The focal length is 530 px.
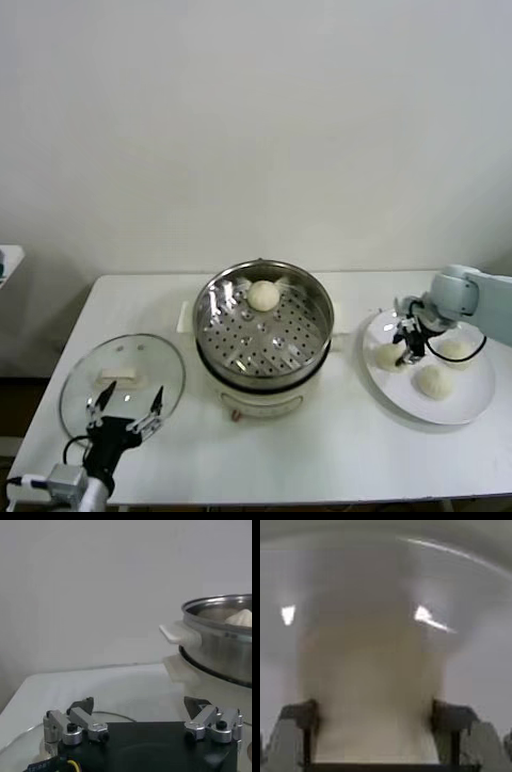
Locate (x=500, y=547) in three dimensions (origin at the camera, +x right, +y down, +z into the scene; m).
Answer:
(0.058, -0.051, 0.273)

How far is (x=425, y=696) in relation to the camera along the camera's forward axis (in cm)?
26.1

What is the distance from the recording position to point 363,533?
0.777 ft

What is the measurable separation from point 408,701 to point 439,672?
2.0cm

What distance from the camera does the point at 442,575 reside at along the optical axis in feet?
0.822

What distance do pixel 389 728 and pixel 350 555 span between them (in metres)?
0.085

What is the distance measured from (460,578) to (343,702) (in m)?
0.081

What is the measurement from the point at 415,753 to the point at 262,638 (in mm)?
95

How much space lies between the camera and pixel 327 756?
0.262m

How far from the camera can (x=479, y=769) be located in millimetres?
171

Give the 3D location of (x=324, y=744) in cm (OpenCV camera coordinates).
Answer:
(-3.0, 4.6, 25.5)

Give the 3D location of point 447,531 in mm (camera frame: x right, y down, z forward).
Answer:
(31, -58, 266)

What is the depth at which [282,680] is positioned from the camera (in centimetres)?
24.6

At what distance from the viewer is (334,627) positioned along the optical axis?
0.246 metres

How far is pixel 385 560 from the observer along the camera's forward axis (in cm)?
24.3

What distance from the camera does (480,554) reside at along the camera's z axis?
0.888 ft
